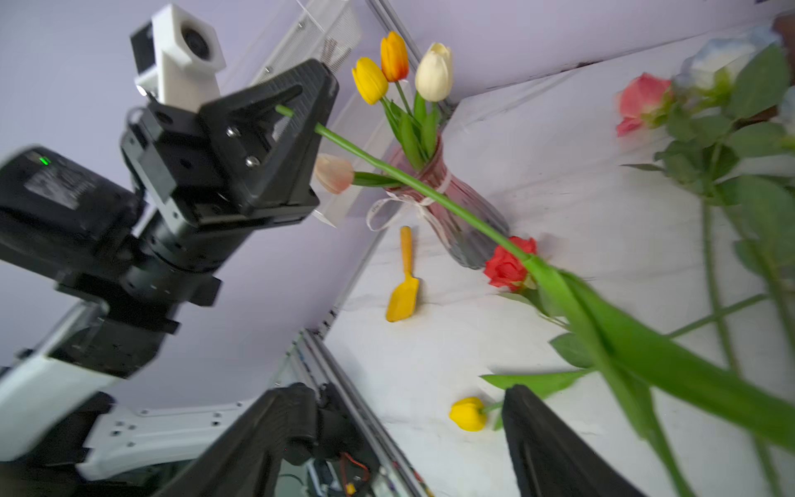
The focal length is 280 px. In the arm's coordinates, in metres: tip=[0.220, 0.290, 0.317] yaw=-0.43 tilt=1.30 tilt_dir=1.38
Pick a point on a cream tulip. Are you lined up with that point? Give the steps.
Cream tulip: pixel (433, 71)
Spot straight below the gripper: (602, 480)
Offset right in the image ≈ 0.037 m (as if seen from straight overhead; perspective puts the point's pixel left of the landing spot)
Offset up in the image ≈ 0.250 m
Image right, in the arm's axes = (cos(yaw), sin(yaw)) = (cos(-0.43), sin(-0.43)) = (0.909, -0.417)
Image up, in the arm's axes = (-sin(yaw), cos(yaw)) = (0.417, 0.909)
Move = offset right × image right + offset up × image up = 0.037 × (0.909, -0.417) + 0.250 × (0.417, 0.909) = (0.138, 0.212) m
New position = tip + move = (0.220, 0.290) + (0.138, 0.212) = (0.358, 0.502) m
Length of the move = √(0.138² + 0.212²) = 0.253 m
Lined up (within 0.02 m)? 0.253 ≥ 0.02, so no
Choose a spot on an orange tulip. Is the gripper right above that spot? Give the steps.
Orange tulip: pixel (394, 56)
Spot straight below the gripper: (602, 480)
Offset right in the image ≈ 0.003 m
Offset up in the image ≈ 0.326 m
Image right, in the arm's axes = (cos(yaw), sin(yaw)) = (cos(-0.43), sin(-0.43)) = (0.909, -0.417)
Image up, in the arm's axes = (-sin(yaw), cos(yaw)) = (0.417, 0.909)
Move = offset right × image right + offset up × image up = 0.003 × (0.909, -0.417) + 0.326 × (0.417, 0.909) = (0.139, 0.295) m
New position = tip + move = (0.220, 0.290) + (0.139, 0.295) = (0.359, 0.585) m
Length of the move = √(0.139² + 0.295²) = 0.326 m
Lined up (within 0.02 m)? 0.326 ≥ 0.02, so no
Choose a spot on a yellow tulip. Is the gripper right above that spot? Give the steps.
Yellow tulip: pixel (369, 81)
Spot straight below the gripper: (602, 480)
Offset right in the image ≈ -0.030 m
Offset up in the image ≈ 0.311 m
Image right, in the arm's axes = (cos(yaw), sin(yaw)) = (cos(-0.43), sin(-0.43)) = (0.909, -0.417)
Image up, in the arm's axes = (-sin(yaw), cos(yaw)) = (0.417, 0.909)
Move = offset right × image right + offset up × image up = -0.030 × (0.909, -0.417) + 0.311 × (0.417, 0.909) = (0.102, 0.295) m
New position = tip + move = (0.220, 0.290) + (0.102, 0.295) = (0.322, 0.585) m
Length of the move = √(0.102² + 0.295²) = 0.312 m
Lined up (within 0.02 m)? 0.312 ≥ 0.02, so no
